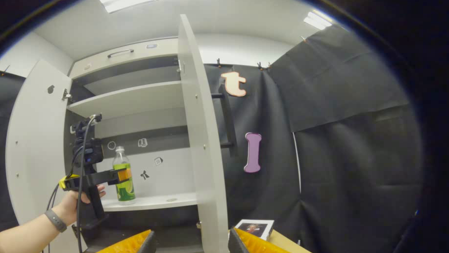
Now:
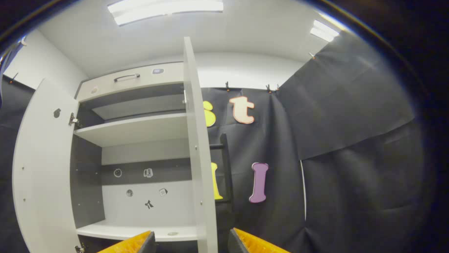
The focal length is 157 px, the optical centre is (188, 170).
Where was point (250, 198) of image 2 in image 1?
[245, 168]
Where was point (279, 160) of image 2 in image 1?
[271, 131]
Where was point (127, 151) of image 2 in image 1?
[121, 124]
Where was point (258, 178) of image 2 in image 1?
[251, 148]
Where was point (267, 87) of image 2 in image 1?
[258, 65]
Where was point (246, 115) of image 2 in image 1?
[238, 89]
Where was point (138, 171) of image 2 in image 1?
[132, 142]
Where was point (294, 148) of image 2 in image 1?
[286, 121]
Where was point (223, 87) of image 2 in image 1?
[214, 63]
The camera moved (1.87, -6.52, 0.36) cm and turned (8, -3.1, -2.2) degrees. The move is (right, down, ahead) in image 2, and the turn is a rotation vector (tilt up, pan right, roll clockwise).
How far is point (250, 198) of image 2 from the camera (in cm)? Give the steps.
In image 1: (245, 168)
Lens distortion: too large to triangulate
Estimated depth ≈ 94.0 cm
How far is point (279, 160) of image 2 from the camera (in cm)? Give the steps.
In image 1: (271, 131)
Lens distortion: too large to triangulate
Estimated depth ≈ 93.5 cm
